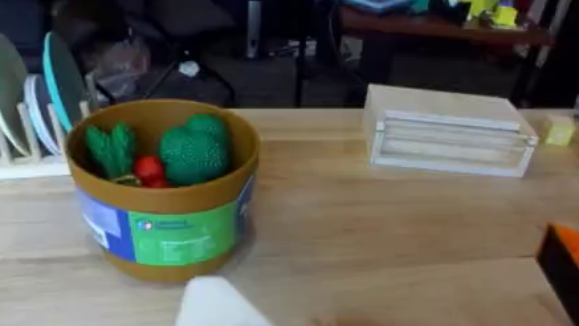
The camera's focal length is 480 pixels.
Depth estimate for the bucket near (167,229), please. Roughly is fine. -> The depth is 33 centimetres.
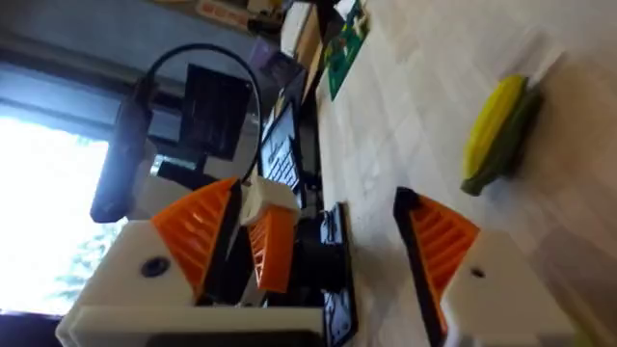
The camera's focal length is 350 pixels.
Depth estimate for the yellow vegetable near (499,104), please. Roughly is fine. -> The depth is 26 centimetres.
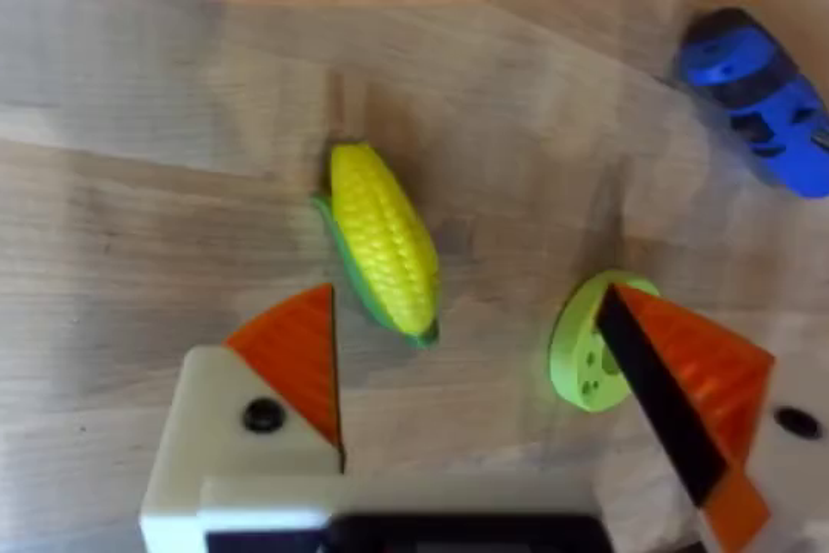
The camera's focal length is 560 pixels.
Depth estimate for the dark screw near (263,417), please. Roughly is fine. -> The depth is 12 centimetres.
